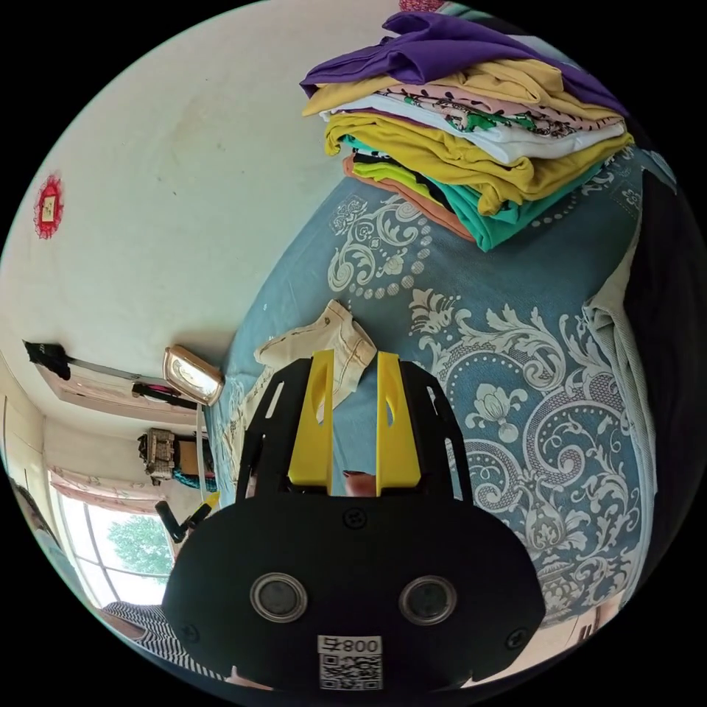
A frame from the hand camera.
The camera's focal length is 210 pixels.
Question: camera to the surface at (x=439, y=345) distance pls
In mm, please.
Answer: The depth is 230 millimeters.

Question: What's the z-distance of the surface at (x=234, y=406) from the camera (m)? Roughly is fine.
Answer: Roughly 0.78 meters.

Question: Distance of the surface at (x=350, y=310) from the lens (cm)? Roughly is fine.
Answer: Depth: 35 centimeters.

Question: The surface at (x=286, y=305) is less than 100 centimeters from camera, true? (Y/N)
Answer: Y

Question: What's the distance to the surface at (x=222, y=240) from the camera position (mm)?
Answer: Somewhere near 546 millimeters.

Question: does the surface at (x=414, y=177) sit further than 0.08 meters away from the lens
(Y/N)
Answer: Y

